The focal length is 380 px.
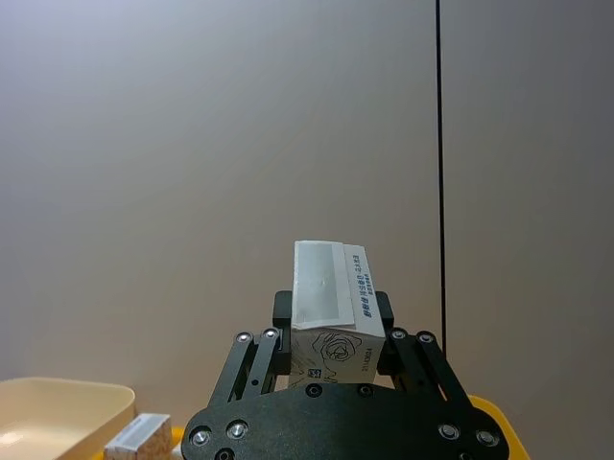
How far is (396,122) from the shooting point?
417mm

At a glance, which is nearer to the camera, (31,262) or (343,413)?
(343,413)

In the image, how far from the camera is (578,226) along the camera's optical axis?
37.9cm

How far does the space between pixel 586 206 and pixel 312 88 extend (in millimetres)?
315

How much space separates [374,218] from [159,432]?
1.039 feet

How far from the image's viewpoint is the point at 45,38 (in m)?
0.53

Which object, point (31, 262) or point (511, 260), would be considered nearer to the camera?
point (511, 260)

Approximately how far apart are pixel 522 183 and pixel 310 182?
8.93 inches

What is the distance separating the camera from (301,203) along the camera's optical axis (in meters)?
0.45

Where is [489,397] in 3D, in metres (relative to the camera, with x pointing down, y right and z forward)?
(0.183, 0.198, 0.408)

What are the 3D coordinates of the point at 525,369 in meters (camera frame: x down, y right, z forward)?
(0.149, 0.231, 0.398)

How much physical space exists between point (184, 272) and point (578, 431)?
0.48 m

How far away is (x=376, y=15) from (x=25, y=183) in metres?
0.54

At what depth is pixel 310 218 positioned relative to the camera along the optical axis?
1.462 ft

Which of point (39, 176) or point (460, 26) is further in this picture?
point (39, 176)

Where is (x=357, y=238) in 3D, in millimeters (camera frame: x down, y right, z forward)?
(9, 56, 434)

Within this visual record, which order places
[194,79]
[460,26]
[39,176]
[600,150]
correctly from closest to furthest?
[600,150] < [460,26] < [194,79] < [39,176]

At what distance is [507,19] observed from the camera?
0.38 m

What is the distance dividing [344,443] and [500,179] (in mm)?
366

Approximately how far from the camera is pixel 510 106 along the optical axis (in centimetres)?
38.8

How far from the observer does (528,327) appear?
396 mm

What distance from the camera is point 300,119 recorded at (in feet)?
1.45

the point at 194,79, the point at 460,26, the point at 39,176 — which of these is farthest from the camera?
the point at 39,176
